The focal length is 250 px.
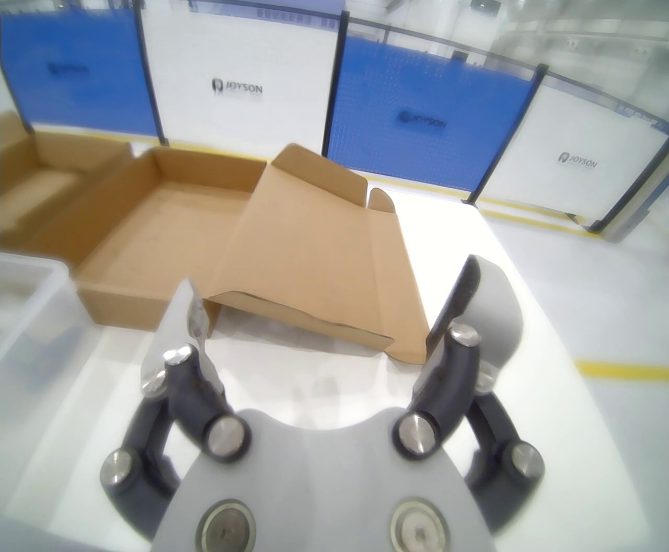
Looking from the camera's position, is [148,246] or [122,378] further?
[148,246]

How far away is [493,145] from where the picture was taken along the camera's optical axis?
2.087 m

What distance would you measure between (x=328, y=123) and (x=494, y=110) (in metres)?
1.333

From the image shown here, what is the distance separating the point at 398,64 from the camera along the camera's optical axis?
1.753 metres

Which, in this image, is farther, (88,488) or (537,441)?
(537,441)

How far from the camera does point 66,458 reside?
0.616ft

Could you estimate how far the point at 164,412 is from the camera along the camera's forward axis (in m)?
0.078

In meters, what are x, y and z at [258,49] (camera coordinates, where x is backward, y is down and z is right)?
(-1.761, -1.586, -0.488)

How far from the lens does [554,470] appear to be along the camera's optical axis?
22.8 centimetres

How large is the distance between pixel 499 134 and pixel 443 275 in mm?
2342

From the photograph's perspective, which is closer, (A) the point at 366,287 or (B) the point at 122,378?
(B) the point at 122,378

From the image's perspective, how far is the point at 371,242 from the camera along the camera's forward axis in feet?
1.395

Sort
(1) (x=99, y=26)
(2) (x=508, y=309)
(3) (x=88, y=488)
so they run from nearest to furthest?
(2) (x=508, y=309)
(3) (x=88, y=488)
(1) (x=99, y=26)

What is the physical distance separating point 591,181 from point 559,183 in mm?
325

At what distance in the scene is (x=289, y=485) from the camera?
0.163 ft

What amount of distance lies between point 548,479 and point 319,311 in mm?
286

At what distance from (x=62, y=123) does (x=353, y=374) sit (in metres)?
3.531

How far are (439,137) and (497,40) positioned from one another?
28.68 inches

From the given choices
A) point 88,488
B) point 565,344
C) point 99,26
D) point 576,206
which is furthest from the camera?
point 576,206

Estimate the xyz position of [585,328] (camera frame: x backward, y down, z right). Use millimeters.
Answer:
(-1530, 398, 1704)

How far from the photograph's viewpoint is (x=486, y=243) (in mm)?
492

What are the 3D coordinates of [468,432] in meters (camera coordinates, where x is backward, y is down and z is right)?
(-0.246, 0.167, 0.144)

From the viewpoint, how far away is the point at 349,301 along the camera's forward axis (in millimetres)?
318
